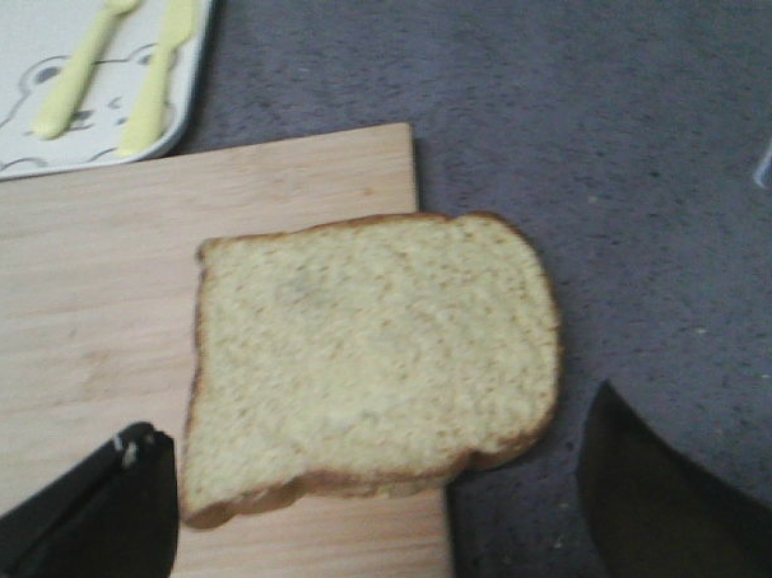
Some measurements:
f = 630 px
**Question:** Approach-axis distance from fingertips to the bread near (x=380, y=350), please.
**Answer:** 0.117 m

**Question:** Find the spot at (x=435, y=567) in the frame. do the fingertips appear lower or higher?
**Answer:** Higher

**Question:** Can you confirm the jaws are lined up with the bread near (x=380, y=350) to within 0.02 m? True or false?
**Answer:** False

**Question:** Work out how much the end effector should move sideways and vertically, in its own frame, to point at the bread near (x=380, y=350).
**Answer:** Right 0.004 m, down 0.034 m

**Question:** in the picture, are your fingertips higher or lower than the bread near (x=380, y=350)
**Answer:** Lower

